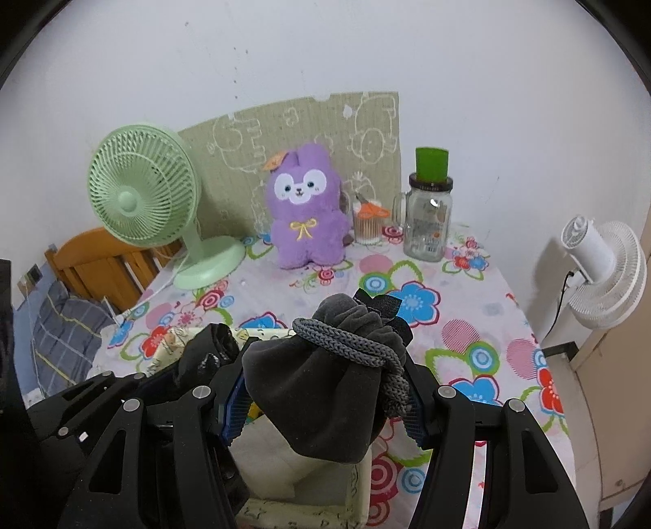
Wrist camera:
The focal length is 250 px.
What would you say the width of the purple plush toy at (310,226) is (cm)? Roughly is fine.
Best guess: 12 cm.

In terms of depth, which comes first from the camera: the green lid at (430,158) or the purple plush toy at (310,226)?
The green lid is nearer.

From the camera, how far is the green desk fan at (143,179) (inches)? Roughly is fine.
The green desk fan at (143,179) sits about 10 in away.

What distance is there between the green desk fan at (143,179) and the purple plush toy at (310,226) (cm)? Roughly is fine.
Close to 27 cm.

